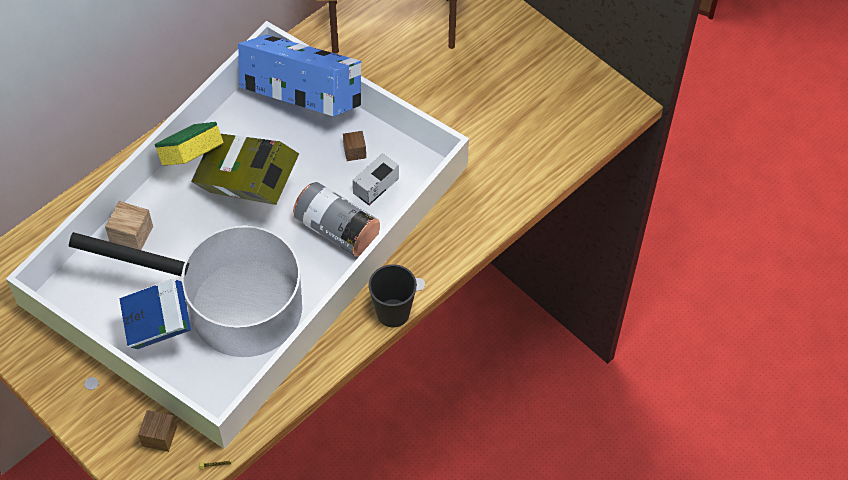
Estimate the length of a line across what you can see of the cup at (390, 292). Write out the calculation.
Actual span ≈ 8.8 cm
Edge pixels: (383, 323), (397, 265)
Span in the image = √((397 − 383)² + (323 − 265)²) = 60 px
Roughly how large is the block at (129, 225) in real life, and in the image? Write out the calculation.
Actual span ≈ 6.3 cm
Edge pixels: (109, 219), (149, 231)
Span in the image = √((149 − 109)² + (231 − 219)²) = 42 px
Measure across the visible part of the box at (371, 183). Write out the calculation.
Actual span ≈ 7.8 cm
Edge pixels: (357, 196), (394, 162)
Span in the image = √((394 − 357)² + (196 − 162)²) = 50 px
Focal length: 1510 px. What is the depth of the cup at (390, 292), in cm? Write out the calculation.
Distance = focal length × actual span ÷ span in the image = 1510 × 8.8 ÷ 60 = 221.5 cm
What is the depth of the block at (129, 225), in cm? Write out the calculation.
Distance = focal length × actual span ÷ span in the image = 1510 × 6.3 ÷ 42 = 226.5 cm
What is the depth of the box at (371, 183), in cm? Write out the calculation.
Distance = focal length × actual span ÷ span in the image = 1510 × 7.8 ÷ 50 = 235.6 cm
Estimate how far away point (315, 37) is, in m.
2.528
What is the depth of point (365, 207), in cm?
234.5
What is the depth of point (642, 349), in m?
3.227
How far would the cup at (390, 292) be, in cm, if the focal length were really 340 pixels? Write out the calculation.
Distance = focal length × actual span ÷ span in the image = 340 × 8.8 ÷ 60 = 49.9 cm
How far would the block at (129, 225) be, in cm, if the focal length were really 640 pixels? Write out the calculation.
Distance = focal length × actual span ÷ span in the image = 640 × 6.3 ÷ 42 = 96.0 cm
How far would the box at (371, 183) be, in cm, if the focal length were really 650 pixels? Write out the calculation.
Distance = focal length × actual span ÷ span in the image = 650 × 7.8 ÷ 50 = 101.4 cm
